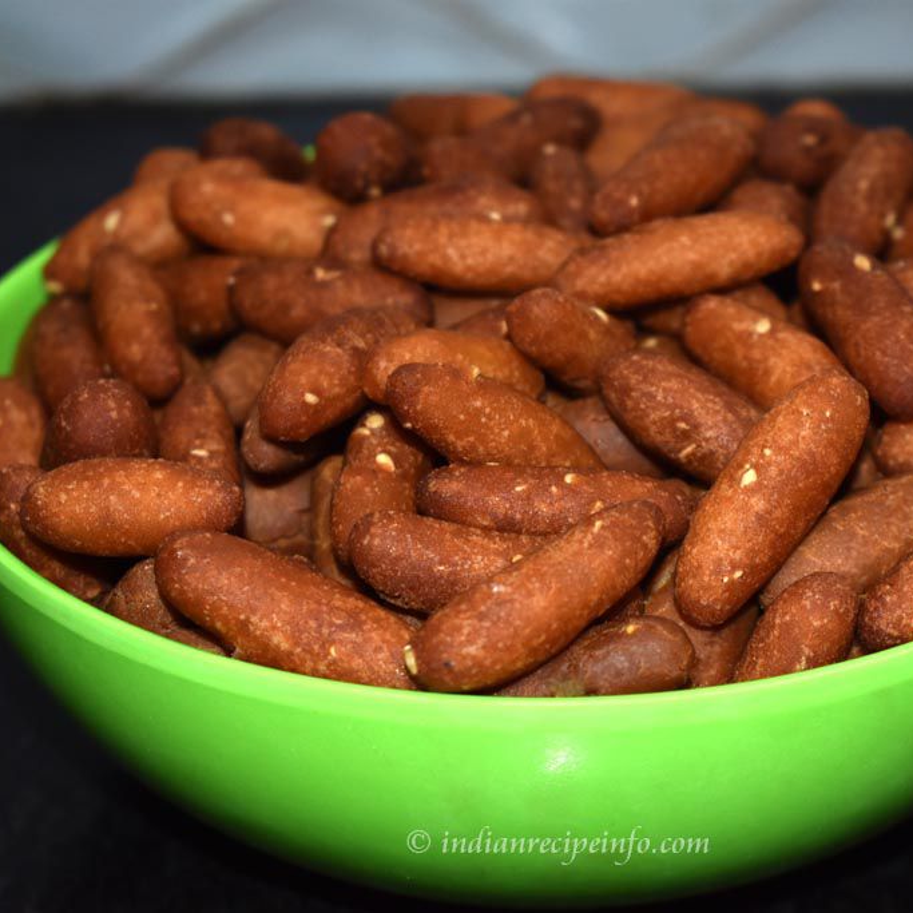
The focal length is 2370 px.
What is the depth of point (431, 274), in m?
0.361
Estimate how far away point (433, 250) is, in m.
0.359
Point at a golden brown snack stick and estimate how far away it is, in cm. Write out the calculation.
Location: (546, 497)
Edges: (417, 495), (694, 503)
Span in pixels = √((694 − 417)² + (503 − 495)²) = 277 px
Actual span ≈ 3.8 cm
Distance = focal length × actual span ÷ span in pixels = 2370 × 3.8 ÷ 277 = 32.5 cm
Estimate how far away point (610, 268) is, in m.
0.353
